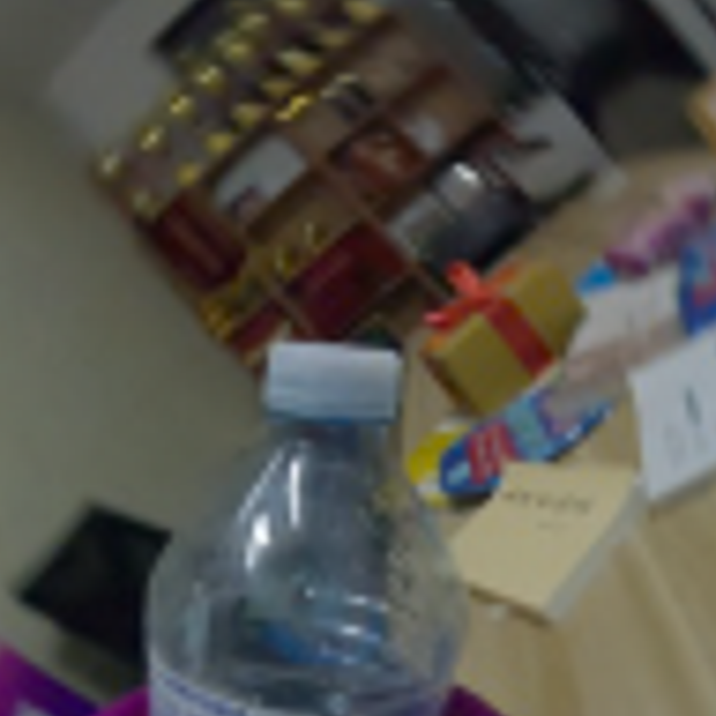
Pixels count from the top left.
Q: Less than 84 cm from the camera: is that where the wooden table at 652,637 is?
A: yes
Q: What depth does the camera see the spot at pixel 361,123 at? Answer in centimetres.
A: about 310.7 cm
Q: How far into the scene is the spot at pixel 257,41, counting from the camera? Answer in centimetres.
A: about 307.3 cm
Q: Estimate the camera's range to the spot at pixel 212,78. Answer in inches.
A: about 123.7 in
